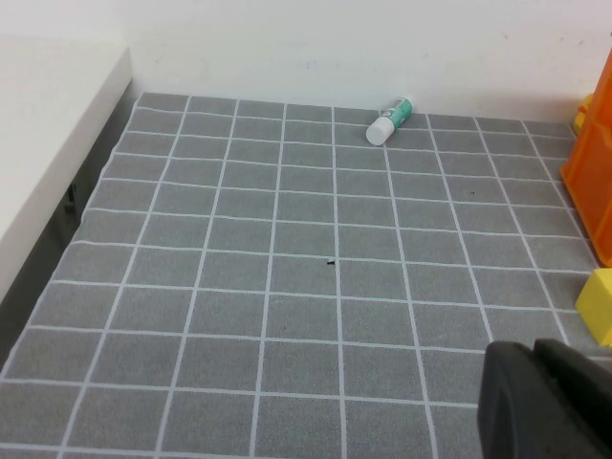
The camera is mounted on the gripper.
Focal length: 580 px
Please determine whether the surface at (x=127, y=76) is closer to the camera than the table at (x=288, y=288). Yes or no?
no
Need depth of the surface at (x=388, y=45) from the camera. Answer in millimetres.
The distance from the camera to the surface at (x=388, y=45) is 531 mm.
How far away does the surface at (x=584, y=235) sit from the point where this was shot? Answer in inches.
The camera sees the surface at (x=584, y=235) at a depth of 17.6 in.
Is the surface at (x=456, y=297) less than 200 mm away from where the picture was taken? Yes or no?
no
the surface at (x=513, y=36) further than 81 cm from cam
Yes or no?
no
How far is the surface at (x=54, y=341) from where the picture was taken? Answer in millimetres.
The surface at (x=54, y=341) has a depth from the camera of 328 mm.
